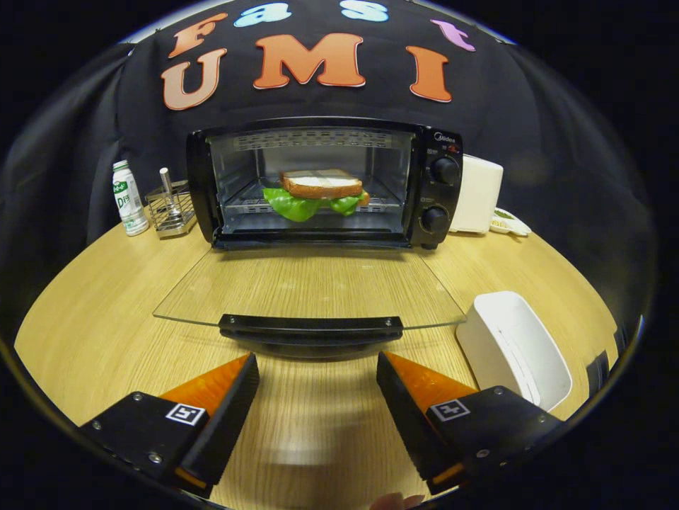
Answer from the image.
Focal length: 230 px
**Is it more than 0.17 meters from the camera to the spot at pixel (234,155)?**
yes

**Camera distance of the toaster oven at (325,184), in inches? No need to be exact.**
10 inches

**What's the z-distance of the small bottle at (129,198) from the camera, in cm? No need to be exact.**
30 centimeters

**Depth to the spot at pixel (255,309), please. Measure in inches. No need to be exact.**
8 inches

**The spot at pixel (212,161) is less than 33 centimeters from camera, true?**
yes

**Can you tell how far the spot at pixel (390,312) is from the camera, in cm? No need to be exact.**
22 centimeters

